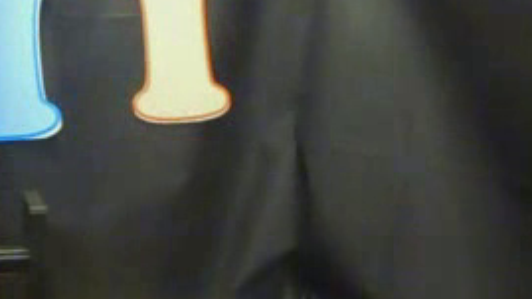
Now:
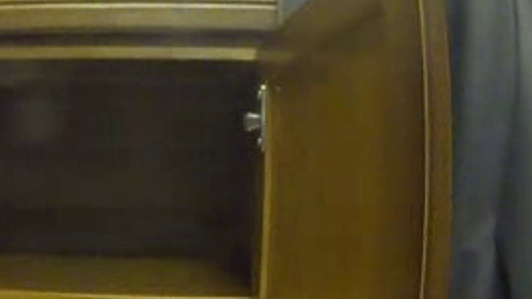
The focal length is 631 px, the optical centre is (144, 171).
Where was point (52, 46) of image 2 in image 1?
out of view
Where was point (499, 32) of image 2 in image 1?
out of view
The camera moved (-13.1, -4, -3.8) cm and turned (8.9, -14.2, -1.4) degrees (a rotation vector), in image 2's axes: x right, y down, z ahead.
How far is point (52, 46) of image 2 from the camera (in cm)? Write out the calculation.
In image 1: out of view, so can't triangulate
Estimated depth: about 50.4 cm
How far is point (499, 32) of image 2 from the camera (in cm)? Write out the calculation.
In image 1: out of view, so can't triangulate
Estimated depth: about 128.3 cm
